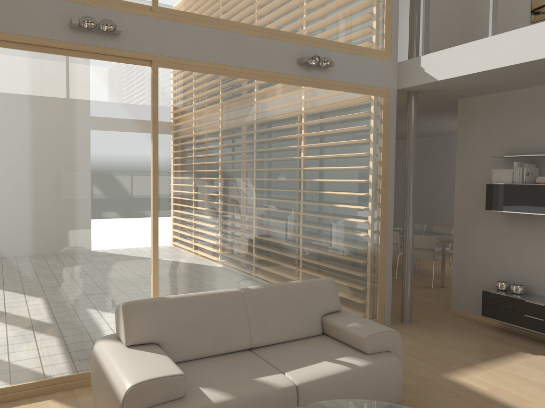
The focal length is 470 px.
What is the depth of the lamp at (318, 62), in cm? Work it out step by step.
Edges: (297, 59), (334, 63)
Actual span ≈ 36.3 cm
Apparent span = √((334 - 297)² + (63 - 59)²) = 37 px
Distance = focal length × actual span / apparent span = 470 × 36.3 / 37 = 461.1 cm
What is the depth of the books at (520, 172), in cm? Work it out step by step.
Edges: (521, 162), (521, 183)
Actual span ≈ 23.0 cm
Apparent span = 183 - 162 = 21 px
Distance = focal length × actual span / apparent span = 470 × 23.0 / 21 = 514.8 cm
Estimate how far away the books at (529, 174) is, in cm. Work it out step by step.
Edges: (530, 163), (530, 183)
Actual span ≈ 21.1 cm
Apparent span = 183 - 163 = 20 px
Distance = focal length × actual span / apparent span = 470 × 21.1 / 20 = 495.9 cm
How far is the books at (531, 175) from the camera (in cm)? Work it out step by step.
Edges: (531, 167), (531, 183)
Actual span ≈ 17.1 cm
Apparent span = 183 - 167 = 16 px
Distance = focal length × actual span / apparent span = 470 × 17.1 / 16 = 502.3 cm
